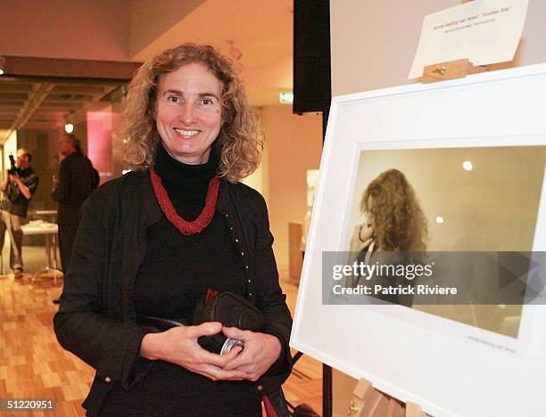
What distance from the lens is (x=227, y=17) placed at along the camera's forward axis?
16.4ft

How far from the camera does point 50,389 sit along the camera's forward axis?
405 centimetres

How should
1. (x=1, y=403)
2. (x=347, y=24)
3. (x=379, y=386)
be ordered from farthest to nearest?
1. (x=1, y=403)
2. (x=347, y=24)
3. (x=379, y=386)

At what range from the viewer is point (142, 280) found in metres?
1.47

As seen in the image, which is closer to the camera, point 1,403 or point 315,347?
point 315,347

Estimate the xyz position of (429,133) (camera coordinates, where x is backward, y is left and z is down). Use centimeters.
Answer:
(-104, -27, -13)

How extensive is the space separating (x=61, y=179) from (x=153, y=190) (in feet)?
17.8

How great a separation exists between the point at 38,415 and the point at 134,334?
2.65 metres

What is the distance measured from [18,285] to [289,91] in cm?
422

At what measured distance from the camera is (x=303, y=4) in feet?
8.27

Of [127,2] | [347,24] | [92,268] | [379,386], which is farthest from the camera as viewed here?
[127,2]

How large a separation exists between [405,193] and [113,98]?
714cm

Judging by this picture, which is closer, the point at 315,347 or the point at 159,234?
the point at 315,347

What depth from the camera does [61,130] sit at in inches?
301

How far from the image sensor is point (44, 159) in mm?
7555

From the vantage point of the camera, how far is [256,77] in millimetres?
7477

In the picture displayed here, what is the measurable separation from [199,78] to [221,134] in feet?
0.75

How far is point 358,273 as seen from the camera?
1.14 meters

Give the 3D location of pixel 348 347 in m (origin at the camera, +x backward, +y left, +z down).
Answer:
(-1.12, -0.14, 0.26)

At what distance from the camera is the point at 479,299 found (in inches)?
36.3

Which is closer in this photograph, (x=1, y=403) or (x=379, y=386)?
(x=379, y=386)

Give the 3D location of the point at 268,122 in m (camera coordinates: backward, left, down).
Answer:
(-8.92, 0.07, -1.27)

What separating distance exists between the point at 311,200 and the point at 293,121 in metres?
2.15
